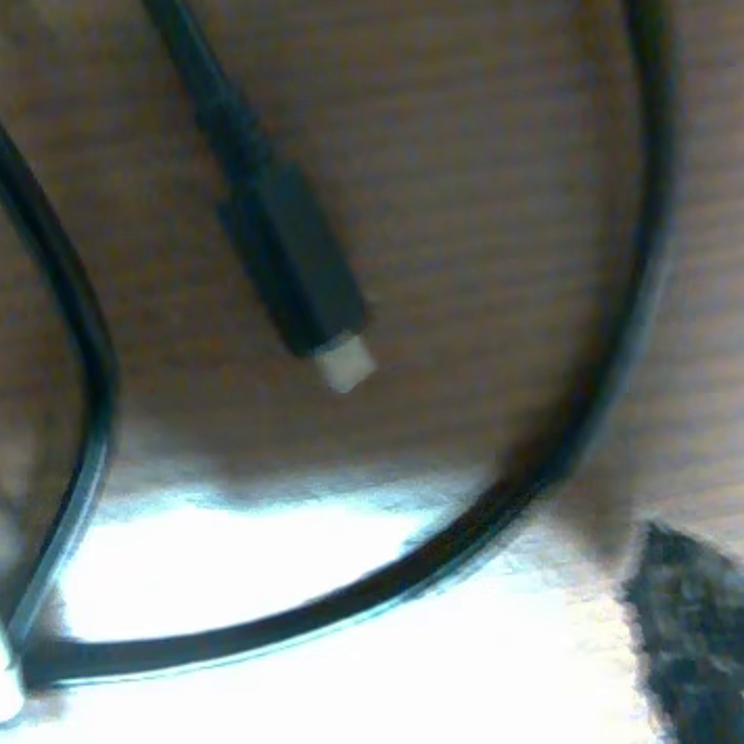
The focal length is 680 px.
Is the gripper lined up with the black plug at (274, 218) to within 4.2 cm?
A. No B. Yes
A. No

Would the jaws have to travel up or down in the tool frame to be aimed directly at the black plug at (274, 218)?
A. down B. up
B. up

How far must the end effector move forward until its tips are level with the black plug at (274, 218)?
0.8 cm

